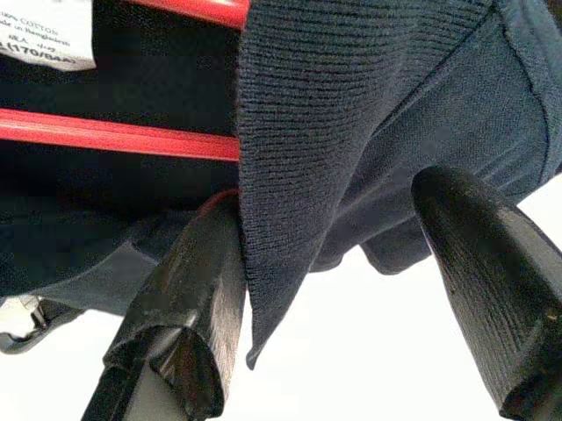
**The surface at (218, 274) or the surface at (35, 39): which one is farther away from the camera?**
surface at (35, 39)

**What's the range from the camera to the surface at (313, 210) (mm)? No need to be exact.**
88

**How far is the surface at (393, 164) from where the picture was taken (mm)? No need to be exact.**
111

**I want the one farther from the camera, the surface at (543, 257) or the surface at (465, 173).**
surface at (465, 173)

